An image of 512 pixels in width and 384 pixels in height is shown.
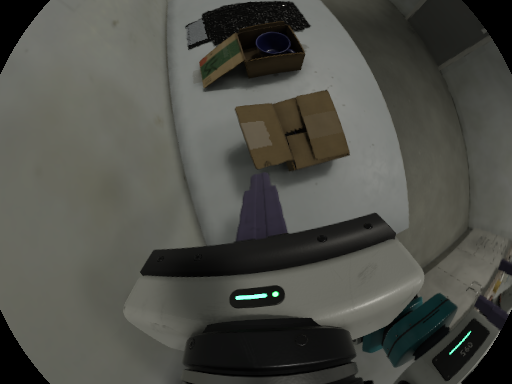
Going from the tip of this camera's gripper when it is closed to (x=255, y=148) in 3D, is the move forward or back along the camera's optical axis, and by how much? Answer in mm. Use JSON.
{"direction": "forward", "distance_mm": 52}

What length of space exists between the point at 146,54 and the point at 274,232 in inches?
19.62

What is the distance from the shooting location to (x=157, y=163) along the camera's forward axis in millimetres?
295

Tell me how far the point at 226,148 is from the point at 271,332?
391 millimetres

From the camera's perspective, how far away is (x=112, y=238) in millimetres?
153

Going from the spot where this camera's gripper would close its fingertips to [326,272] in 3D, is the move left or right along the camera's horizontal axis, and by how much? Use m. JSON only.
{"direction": "right", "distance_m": 0.019}

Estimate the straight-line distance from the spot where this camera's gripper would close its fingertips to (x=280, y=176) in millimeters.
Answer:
188

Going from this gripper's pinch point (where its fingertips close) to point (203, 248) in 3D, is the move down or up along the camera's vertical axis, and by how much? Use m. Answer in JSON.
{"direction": "down", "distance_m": 0.040}

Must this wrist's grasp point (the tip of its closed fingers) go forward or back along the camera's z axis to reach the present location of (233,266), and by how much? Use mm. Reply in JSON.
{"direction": "back", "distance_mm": 142}

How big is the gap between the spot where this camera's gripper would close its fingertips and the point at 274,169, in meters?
0.19

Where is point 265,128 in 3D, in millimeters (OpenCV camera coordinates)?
(16, -107, 273)

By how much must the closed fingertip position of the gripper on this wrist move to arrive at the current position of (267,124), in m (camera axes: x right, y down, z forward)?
(0.013, -0.105, 0.068)

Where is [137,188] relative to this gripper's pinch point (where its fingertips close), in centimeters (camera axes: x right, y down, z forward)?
(-19.5, 0.6, 1.7)

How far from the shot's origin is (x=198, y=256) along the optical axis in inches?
2.94

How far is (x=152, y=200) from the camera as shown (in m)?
0.26

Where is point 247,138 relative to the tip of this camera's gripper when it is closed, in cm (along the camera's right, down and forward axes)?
(-2.0, -7.2, 4.7)

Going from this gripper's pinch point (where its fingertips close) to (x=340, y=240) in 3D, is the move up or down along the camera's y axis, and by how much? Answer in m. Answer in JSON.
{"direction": "down", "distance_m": 0.033}

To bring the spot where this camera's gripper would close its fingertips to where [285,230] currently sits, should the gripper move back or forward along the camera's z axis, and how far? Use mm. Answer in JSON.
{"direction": "back", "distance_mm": 111}

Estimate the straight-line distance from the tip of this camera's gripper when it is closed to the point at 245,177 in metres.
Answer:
0.19

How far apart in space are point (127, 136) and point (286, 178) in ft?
1.11
